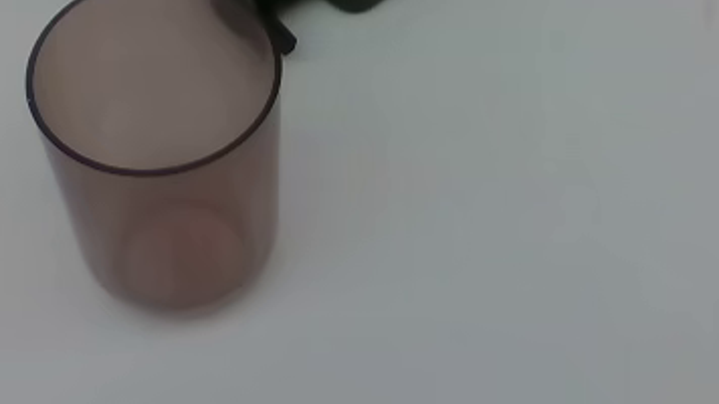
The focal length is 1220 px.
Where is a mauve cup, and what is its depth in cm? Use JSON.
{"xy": [156, 71], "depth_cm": 37.6}
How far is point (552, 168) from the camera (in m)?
0.430
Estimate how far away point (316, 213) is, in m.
0.418
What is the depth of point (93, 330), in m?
0.391
